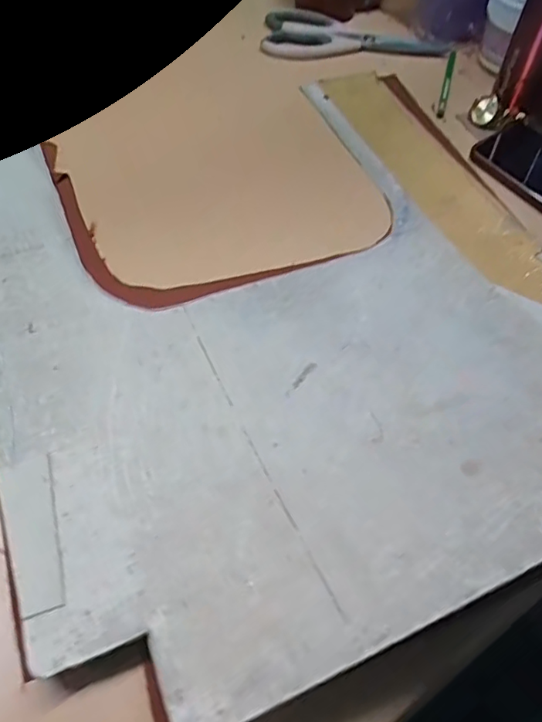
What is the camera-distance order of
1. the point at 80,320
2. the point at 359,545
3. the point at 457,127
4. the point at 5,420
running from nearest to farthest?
the point at 359,545, the point at 5,420, the point at 80,320, the point at 457,127

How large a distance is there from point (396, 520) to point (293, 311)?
7.05 inches

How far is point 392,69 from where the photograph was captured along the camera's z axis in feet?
2.037

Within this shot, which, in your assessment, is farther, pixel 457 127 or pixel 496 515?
pixel 457 127

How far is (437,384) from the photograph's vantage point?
384mm

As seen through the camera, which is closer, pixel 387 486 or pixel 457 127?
pixel 387 486

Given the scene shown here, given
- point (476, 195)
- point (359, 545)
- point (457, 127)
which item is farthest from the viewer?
point (457, 127)

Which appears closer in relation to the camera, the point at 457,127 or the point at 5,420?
the point at 5,420

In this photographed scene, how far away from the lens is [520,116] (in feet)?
1.908

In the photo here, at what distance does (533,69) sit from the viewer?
0.569 meters

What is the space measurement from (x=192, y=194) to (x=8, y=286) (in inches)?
8.89

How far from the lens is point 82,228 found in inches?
18.21

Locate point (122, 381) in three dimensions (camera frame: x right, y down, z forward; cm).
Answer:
(-10.2, 1.4, 38.4)

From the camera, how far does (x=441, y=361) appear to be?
1.302 feet

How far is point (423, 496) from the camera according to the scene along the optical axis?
12.86 inches

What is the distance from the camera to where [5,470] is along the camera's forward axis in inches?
13.42

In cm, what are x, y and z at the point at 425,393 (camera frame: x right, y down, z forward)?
(10.5, 2.2, 38.1)

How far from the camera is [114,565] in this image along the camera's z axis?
1.004ft

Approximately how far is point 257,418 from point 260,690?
16.1 cm

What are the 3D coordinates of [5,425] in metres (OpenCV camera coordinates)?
(-0.171, 0.042, 0.358)

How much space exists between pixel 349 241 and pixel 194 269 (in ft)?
0.510

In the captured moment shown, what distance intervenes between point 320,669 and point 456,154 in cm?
48.3

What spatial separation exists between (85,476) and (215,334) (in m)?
0.137
